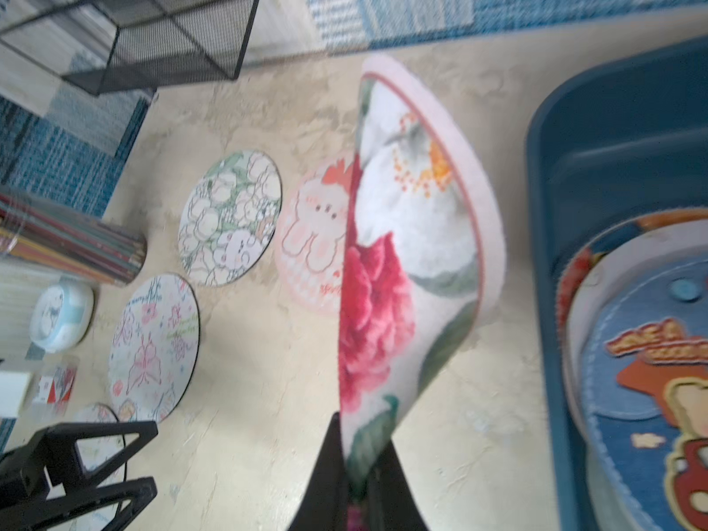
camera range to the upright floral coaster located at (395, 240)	0.07 m
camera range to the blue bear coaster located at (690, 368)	0.17 m
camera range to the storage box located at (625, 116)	0.21 m
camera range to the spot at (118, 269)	0.43 m
